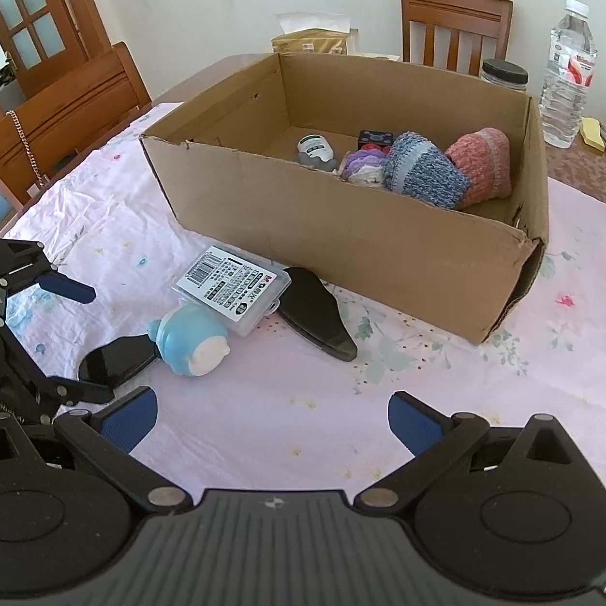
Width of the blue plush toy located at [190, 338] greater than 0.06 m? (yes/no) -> no
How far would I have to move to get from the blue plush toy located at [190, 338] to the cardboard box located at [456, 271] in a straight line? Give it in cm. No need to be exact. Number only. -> 16
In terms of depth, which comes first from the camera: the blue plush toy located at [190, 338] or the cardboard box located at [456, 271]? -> cardboard box
